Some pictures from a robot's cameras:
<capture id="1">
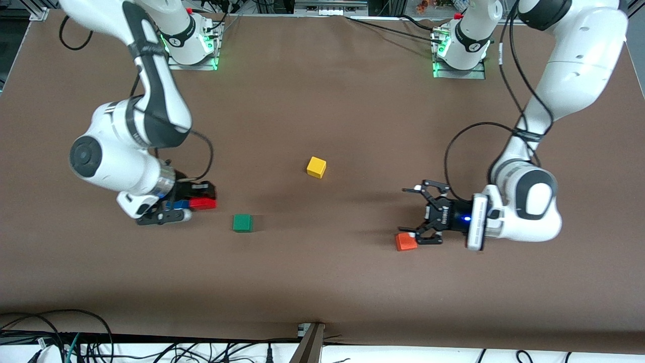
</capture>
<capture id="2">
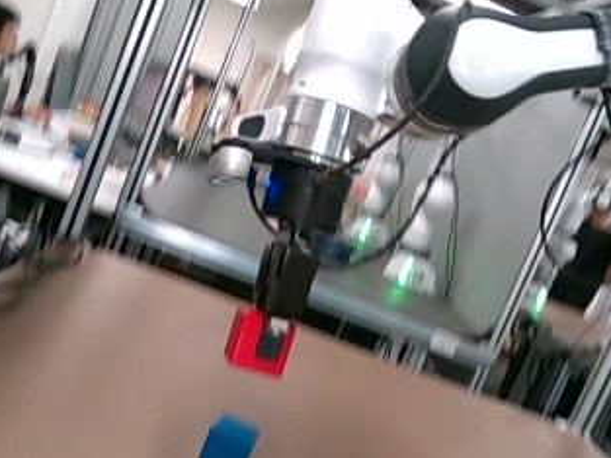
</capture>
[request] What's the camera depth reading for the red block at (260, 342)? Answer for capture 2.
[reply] It's about 66.6 cm away.
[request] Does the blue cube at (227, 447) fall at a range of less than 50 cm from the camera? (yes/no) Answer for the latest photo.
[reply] no
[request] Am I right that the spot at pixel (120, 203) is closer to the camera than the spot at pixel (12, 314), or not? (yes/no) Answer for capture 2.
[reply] no
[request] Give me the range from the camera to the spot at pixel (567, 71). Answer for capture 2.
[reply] The spot at pixel (567, 71) sits about 62.9 cm away.
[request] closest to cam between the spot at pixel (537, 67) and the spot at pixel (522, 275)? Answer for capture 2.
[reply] The spot at pixel (537, 67), I think.
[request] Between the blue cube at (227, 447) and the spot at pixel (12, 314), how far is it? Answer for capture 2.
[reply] It comes to 42.0 cm.
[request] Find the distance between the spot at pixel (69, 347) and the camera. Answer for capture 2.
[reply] Roughly 103.4 cm from the viewpoint.
